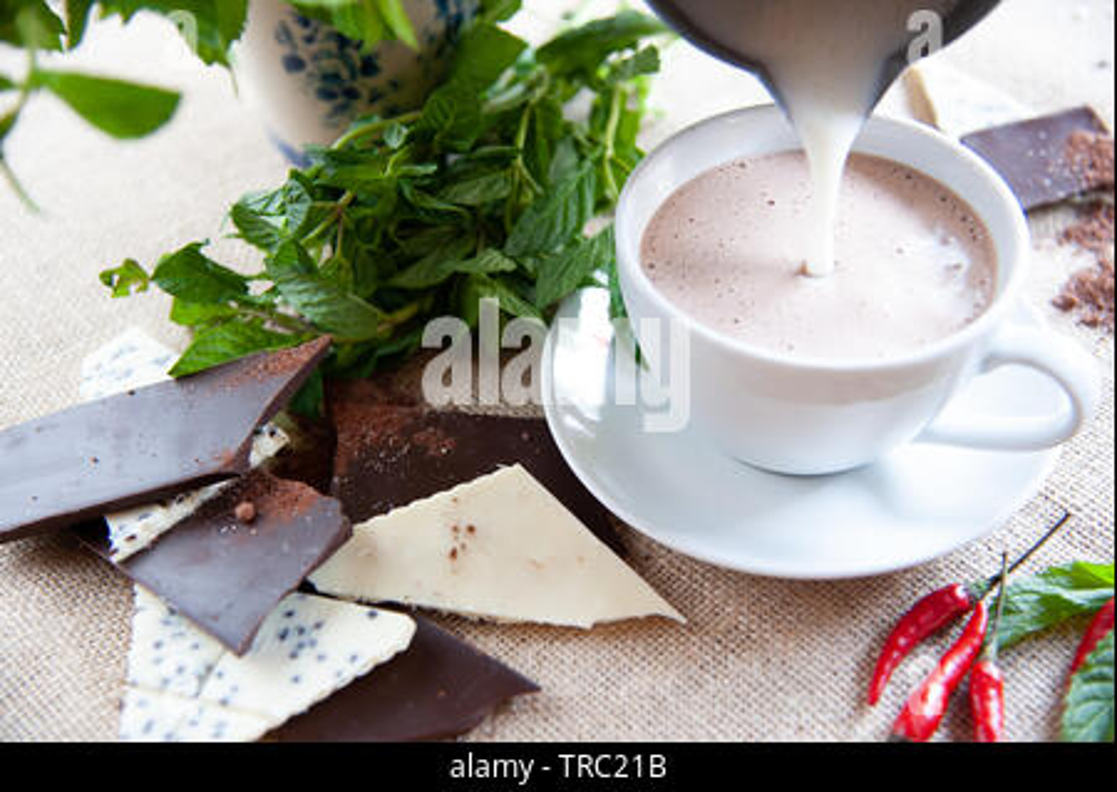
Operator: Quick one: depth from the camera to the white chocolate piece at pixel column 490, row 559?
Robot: Approx. 48.6 cm
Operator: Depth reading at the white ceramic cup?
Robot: Approx. 44.3 cm
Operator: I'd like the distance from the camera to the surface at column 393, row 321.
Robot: Approx. 54.4 cm
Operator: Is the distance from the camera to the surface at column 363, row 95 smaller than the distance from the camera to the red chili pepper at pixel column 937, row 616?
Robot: No
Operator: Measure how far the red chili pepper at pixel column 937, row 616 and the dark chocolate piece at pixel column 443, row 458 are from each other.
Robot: Approx. 15.1 cm
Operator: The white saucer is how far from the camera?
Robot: Approx. 48.5 cm
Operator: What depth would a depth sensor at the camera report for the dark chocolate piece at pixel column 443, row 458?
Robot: Approx. 51.6 cm
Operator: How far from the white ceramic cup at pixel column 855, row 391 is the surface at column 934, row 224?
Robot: Approx. 7.0 cm
